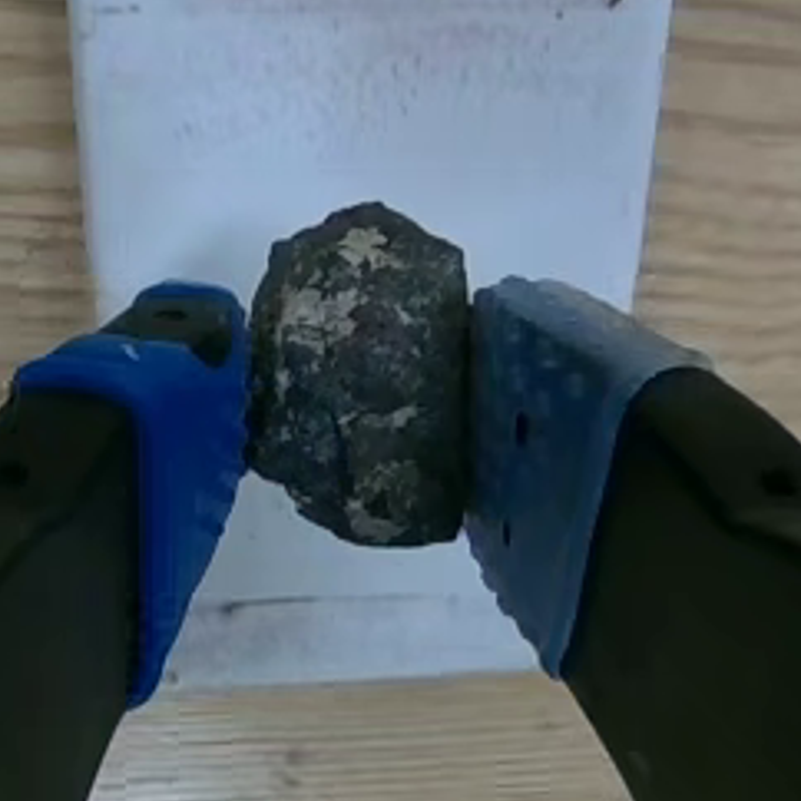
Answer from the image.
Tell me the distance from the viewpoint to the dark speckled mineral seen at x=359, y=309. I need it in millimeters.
around 127 mm
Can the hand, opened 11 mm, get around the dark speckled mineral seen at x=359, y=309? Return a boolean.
false
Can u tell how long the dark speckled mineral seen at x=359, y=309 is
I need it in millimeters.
around 34 mm
